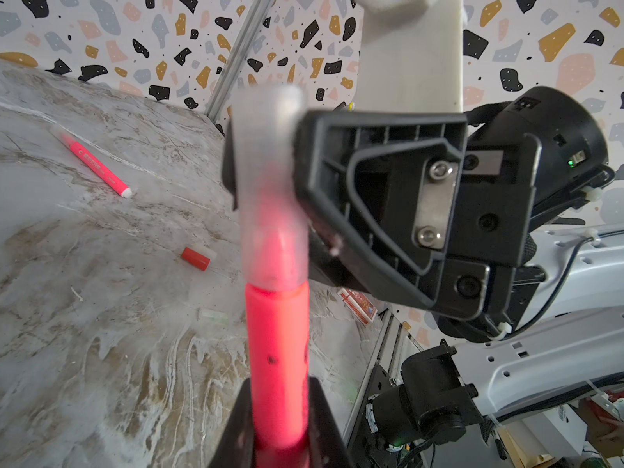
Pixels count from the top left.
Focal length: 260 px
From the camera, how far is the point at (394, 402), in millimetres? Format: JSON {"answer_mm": 369}
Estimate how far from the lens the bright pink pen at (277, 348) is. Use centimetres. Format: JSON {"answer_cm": 5.7}
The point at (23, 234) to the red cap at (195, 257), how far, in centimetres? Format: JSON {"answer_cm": 17.5}
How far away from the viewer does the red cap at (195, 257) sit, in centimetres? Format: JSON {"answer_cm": 35.4}
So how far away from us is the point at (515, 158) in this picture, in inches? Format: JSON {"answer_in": 4.3}
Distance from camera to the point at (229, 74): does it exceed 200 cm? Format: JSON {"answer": false}
